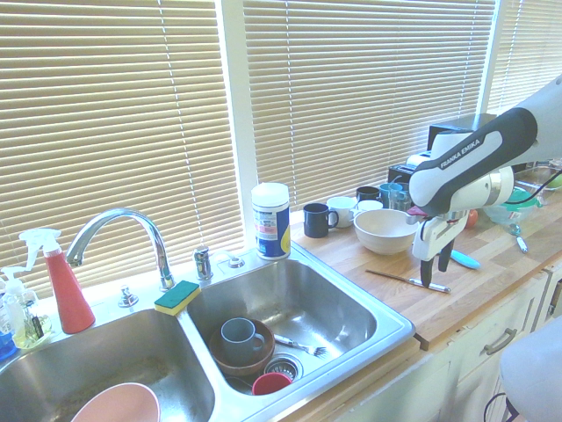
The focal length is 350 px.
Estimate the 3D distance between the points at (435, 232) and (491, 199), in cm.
13.4
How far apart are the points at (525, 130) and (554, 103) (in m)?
0.040
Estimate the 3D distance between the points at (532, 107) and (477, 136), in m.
0.073
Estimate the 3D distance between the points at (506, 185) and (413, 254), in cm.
22.0
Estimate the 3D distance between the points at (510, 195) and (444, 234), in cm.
16.8
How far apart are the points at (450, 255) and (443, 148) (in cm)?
29.0
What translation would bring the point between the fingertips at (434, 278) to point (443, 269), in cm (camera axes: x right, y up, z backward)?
3.2, 1.8, -1.9
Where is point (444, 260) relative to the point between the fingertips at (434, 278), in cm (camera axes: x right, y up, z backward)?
3.0, 4.0, -1.0
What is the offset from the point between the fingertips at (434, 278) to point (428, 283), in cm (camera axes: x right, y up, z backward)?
-3.2, -0.4, 4.1
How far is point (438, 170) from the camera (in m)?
0.567
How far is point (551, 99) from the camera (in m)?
0.418
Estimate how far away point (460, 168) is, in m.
0.524
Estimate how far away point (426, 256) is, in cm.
70.7
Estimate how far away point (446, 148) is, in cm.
66.7
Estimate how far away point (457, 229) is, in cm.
79.3
